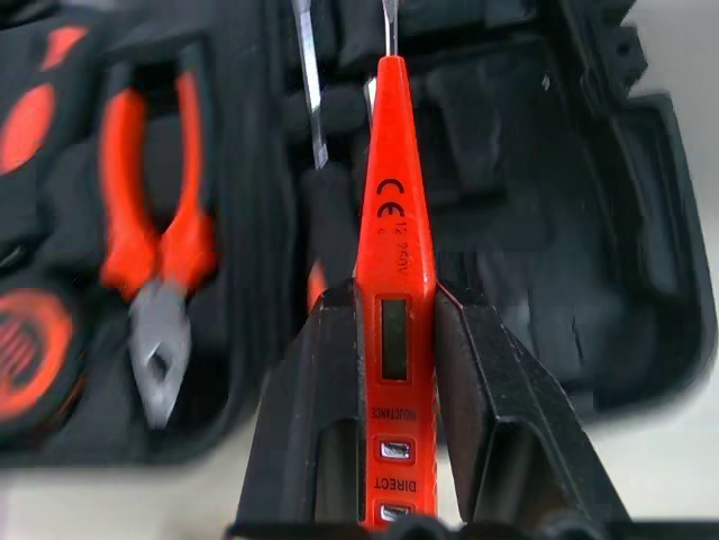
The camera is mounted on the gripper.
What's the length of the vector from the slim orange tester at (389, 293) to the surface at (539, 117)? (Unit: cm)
Just about 12.7 centimetres.
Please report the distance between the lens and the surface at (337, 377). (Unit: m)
0.063 metres or so.
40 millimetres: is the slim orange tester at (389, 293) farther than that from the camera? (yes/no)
yes
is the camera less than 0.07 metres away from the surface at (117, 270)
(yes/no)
no
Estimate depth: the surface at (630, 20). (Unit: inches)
I'd estimate 7.7 inches.
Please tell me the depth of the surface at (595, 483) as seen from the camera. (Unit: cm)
The camera is 5.4 centimetres from the surface at (595, 483).
